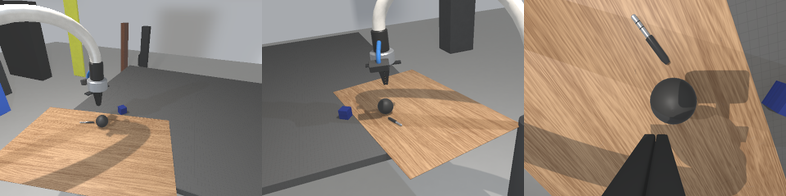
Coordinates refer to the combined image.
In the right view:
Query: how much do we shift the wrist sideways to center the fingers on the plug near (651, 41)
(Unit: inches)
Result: left by 0.6 inches
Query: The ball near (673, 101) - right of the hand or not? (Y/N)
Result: Y
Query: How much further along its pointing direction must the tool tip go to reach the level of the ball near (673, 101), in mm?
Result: 60 millimeters
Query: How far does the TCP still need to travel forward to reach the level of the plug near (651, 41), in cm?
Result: 10.6 centimeters
